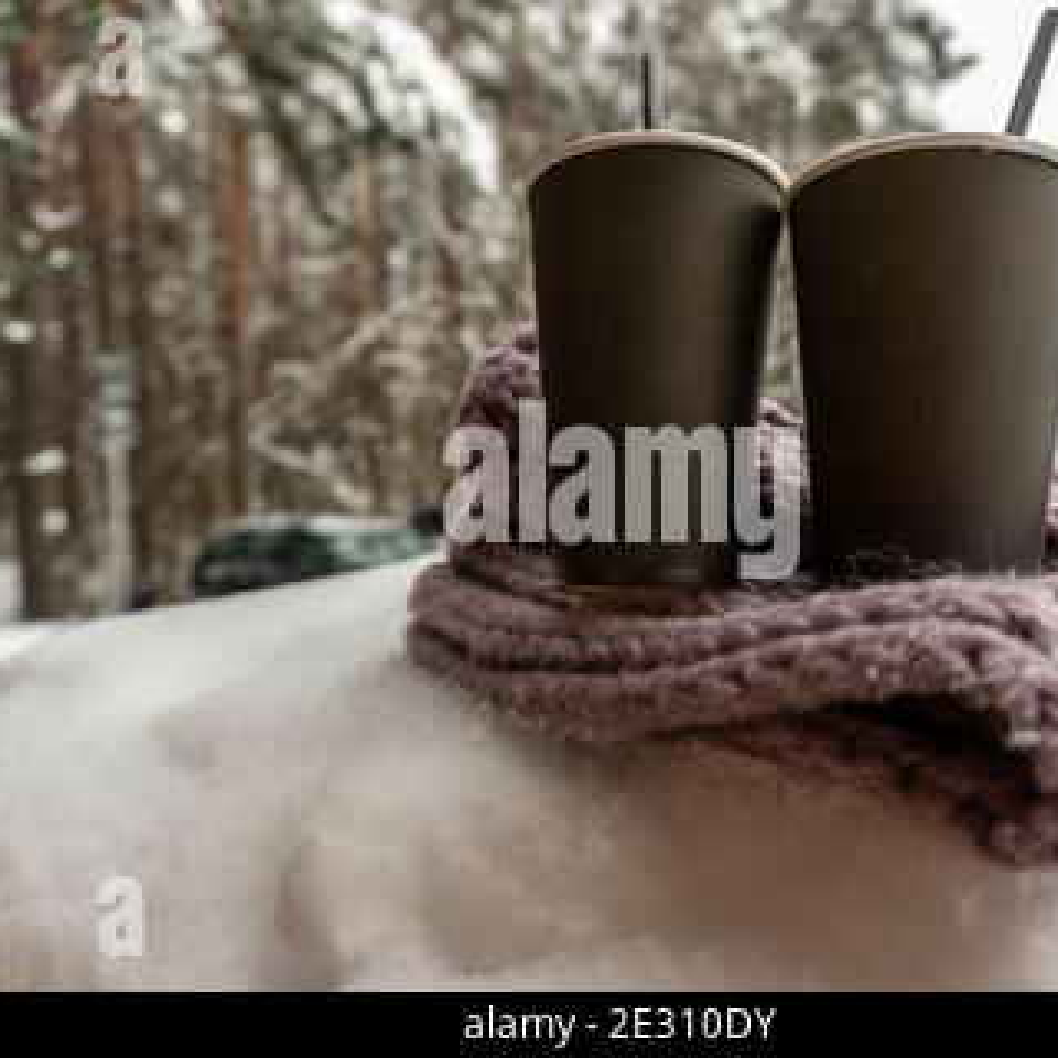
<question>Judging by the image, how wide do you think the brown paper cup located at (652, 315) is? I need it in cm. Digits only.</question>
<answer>7.2</answer>
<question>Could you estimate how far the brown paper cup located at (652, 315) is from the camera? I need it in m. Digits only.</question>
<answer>0.440</answer>
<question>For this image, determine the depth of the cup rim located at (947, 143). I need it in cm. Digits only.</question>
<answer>41.7</answer>
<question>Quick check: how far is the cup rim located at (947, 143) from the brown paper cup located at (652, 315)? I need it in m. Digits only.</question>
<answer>0.101</answer>
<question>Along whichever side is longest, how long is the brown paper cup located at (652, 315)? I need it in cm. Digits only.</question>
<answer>14.2</answer>
